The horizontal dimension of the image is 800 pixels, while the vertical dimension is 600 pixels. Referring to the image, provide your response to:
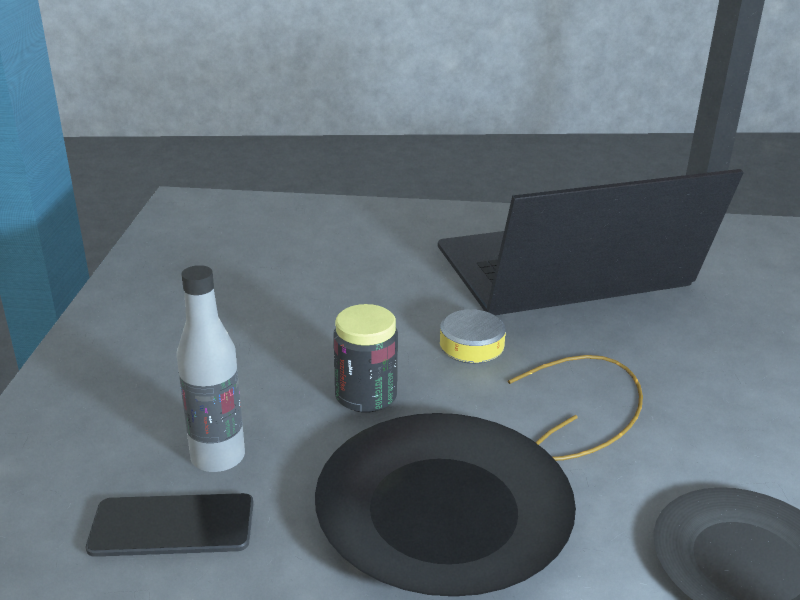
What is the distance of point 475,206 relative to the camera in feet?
5.171

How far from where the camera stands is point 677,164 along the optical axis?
161.17 inches

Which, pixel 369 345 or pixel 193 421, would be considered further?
pixel 369 345

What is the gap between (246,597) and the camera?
839 millimetres

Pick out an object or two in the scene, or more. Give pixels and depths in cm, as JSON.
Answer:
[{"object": "bottle", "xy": [208, 378], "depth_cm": 92.2}, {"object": "can", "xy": [472, 336], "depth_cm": 115.9}]

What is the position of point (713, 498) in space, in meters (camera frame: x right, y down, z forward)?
(0.326, 0.206, 0.944)

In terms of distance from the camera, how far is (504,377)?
1.143 metres

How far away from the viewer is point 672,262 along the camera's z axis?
129.7 centimetres

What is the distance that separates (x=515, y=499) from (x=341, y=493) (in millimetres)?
182

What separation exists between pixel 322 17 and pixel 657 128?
5.564 feet

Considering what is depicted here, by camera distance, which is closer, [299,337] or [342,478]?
[342,478]

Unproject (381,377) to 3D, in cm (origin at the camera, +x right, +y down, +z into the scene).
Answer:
(-2.1, 9.0, 105.1)

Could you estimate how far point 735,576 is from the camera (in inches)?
34.04

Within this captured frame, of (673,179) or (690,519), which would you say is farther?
(673,179)

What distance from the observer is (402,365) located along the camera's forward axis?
1.162 metres

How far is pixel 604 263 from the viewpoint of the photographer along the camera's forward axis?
4.118 ft

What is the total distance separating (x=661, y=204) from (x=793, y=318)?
26.7 centimetres

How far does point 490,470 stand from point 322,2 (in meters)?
3.416
